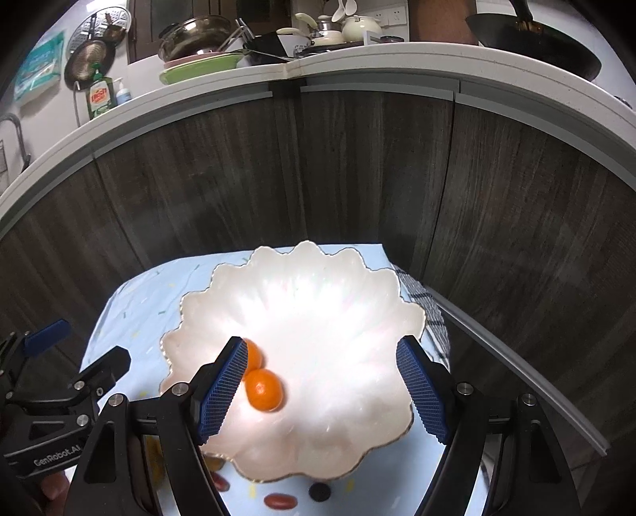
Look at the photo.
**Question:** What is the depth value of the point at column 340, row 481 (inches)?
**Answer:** 6.8 in

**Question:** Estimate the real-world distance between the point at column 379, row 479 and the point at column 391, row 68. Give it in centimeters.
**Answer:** 48.6 cm

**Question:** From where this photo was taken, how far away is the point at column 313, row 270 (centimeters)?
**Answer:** 33.5 cm

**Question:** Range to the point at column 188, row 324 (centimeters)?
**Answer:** 26.3 cm

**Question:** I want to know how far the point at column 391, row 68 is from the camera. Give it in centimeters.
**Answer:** 23.5 cm

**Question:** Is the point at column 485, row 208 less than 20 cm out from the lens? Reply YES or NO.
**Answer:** NO

